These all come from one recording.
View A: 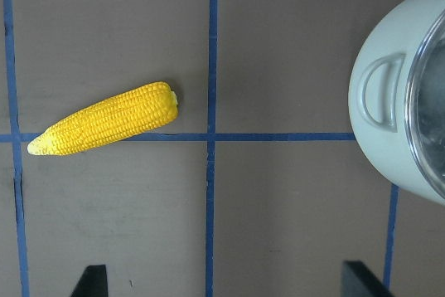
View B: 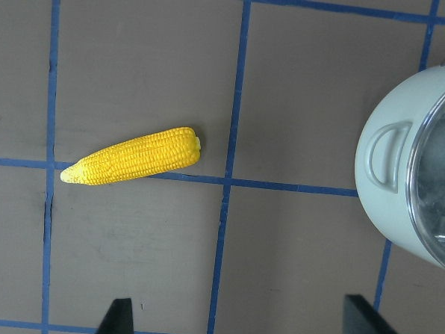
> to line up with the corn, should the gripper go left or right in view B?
Left.
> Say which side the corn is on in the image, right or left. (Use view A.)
Left.
